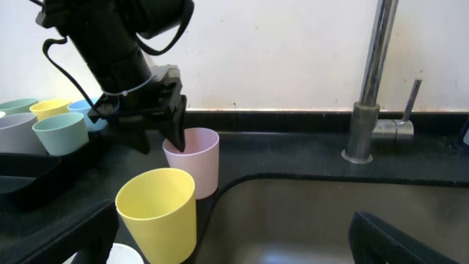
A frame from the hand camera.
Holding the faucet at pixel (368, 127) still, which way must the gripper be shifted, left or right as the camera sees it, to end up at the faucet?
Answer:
Right
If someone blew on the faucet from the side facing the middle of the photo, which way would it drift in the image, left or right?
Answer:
Right
